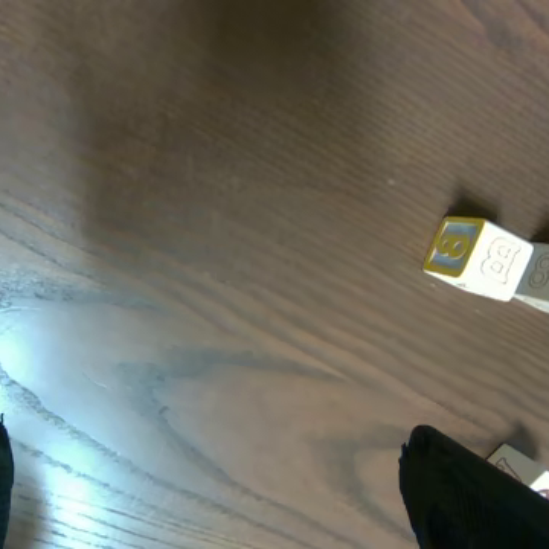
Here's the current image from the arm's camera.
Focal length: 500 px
Where does the white block at column 476, row 258 sit, left or right, with respect to the gripper?
A) right
B) left
A
Would the white block at column 476, row 258 remain out ahead of the end effector after it moves 20cm forward?
A) Yes
B) No
B
